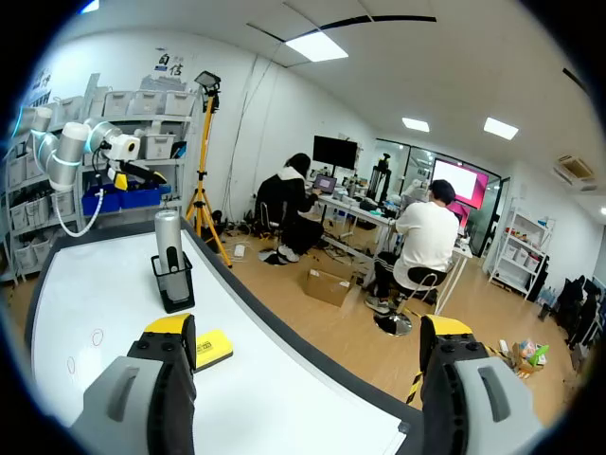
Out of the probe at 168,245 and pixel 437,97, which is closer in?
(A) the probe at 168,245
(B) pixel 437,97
A

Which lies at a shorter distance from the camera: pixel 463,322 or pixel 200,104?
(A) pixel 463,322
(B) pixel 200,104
A

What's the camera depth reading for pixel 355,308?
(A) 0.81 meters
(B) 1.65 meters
B

